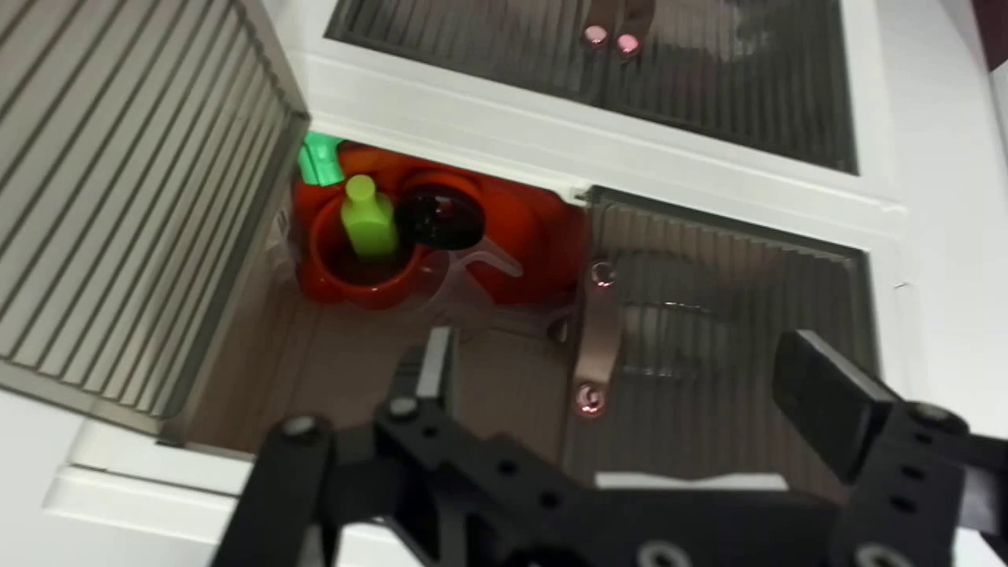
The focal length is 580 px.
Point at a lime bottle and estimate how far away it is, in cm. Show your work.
Pixel: (368, 224)
Edge pixels: (341, 221), (393, 213)
Apparent size = √((393 − 341)² + (221 − 213)²) = 53 px
Actual size ≈ 4.2 cm
Distance from the camera = focal length × actual size ÷ apparent size = 580 × 4.2 ÷ 53 = 46.0 cm
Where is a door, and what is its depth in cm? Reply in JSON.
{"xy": [142, 196], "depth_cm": 25.1}
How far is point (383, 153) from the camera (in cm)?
41.8
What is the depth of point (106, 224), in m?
0.23
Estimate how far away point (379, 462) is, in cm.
10.9
